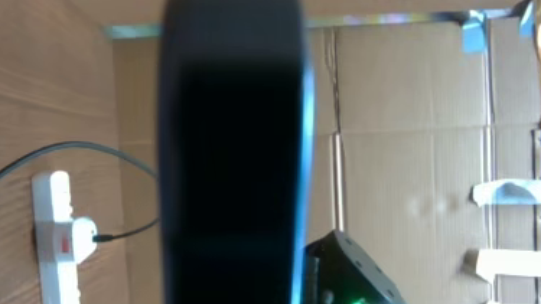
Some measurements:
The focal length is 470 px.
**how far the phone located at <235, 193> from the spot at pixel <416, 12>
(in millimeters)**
Roughly 938 mm.

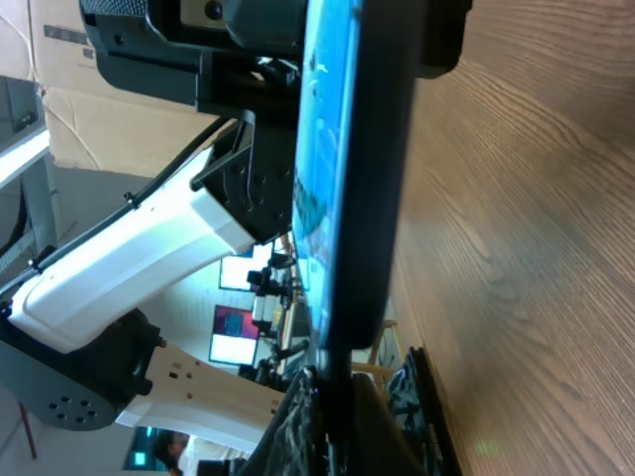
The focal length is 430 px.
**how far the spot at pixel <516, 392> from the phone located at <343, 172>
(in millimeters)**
Roughly 410 mm.

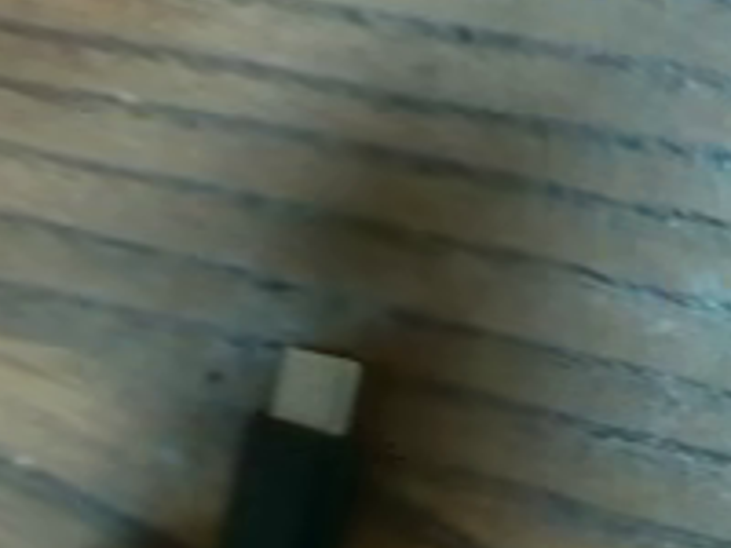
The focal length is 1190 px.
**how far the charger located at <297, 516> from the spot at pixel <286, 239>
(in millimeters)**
Roughly 28 mm.

